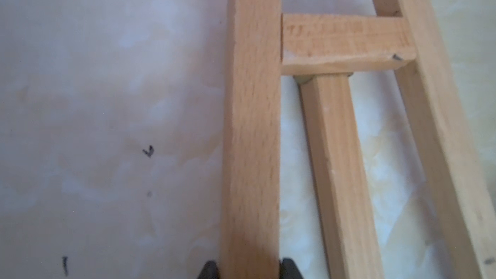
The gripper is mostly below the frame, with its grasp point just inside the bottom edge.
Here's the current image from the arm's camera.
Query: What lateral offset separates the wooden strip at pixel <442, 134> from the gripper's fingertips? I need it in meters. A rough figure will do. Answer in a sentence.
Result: My estimate is 0.08 meters to the right.
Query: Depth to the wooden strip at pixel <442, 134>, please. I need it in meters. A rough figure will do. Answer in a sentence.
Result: The camera is 0.10 meters from the wooden strip at pixel <442, 134>.
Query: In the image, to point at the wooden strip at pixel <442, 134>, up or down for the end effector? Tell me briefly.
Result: Up, in the camera frame.
